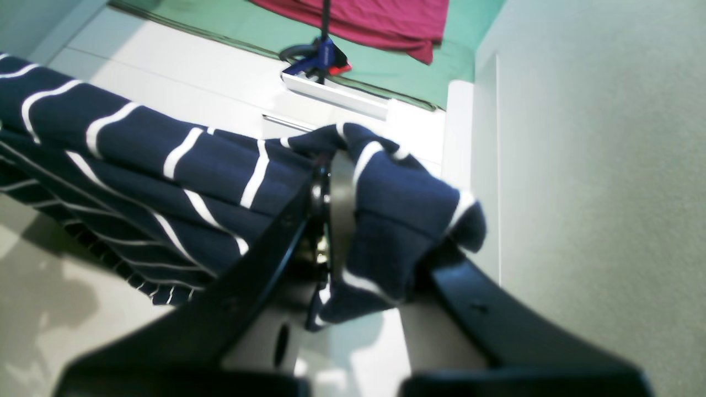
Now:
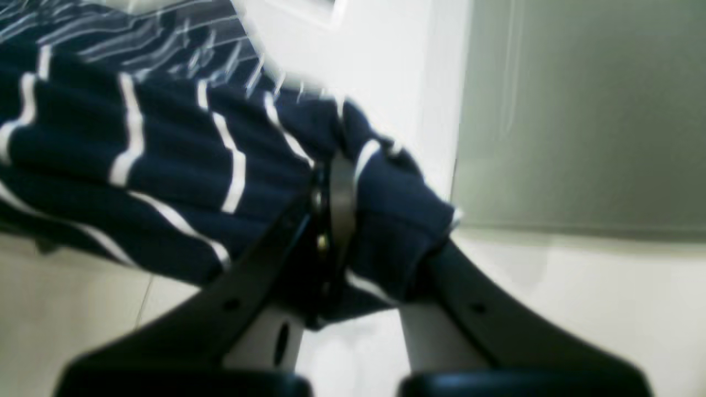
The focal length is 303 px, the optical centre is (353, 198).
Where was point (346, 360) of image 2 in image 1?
out of view
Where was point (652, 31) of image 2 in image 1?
[583, 278]
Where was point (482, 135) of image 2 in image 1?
hidden
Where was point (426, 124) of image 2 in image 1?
hidden
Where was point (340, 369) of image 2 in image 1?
out of view
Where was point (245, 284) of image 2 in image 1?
on the gripper
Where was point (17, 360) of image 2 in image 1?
out of view
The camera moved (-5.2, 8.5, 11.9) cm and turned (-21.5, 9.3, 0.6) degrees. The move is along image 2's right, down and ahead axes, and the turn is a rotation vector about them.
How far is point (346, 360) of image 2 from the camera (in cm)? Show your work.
Match in image 1: out of view, so can't triangulate
Depth by eye ~ 36.2 cm
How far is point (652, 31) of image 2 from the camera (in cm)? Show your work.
Match in image 1: (583, 278)
Lens distortion: small
With the camera's turn undone = (583, 278) rotated by (21.5, -9.3, -0.6) degrees = (509, 158)
Shift in x = 509 - 652 = -143 px
Pixels from centre = 509 - 353 = 156 px
Depth = (focal length * move right - pixels from centre * move ahead) / shift = (303 * (-5.2) - 156 * 11.9) / (-143) = (-1575.6 - 1856.4) / (-143) = -3432 / (-143) = 24.0 cm
